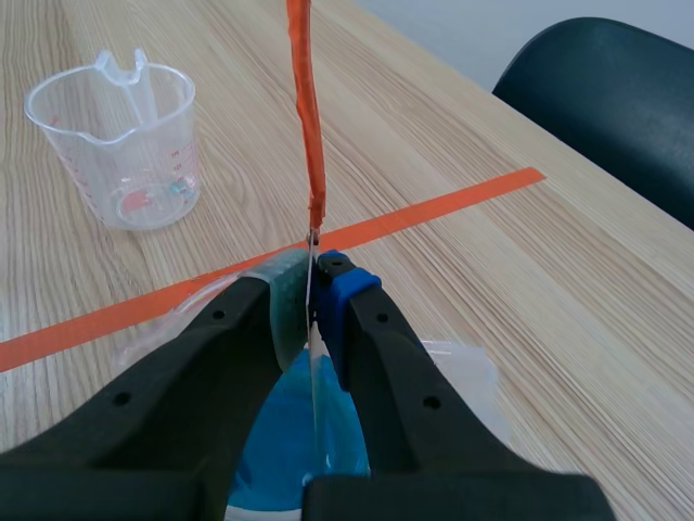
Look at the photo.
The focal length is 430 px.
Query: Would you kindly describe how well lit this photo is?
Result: The scene is evenly and fairly brightly lit, so the tabletop is easy to see.
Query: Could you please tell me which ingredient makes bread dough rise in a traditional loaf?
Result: Yeast
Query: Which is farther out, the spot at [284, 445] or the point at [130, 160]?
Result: the point at [130, 160]
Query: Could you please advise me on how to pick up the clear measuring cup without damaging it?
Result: Grip it gently and keep it upright, since squeezing too hard could bend or crack its thin wall.
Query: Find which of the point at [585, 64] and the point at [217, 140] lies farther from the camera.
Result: the point at [585, 64]
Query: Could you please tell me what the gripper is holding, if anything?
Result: It is holding a thin tool whose upper part is wrapped in orange.
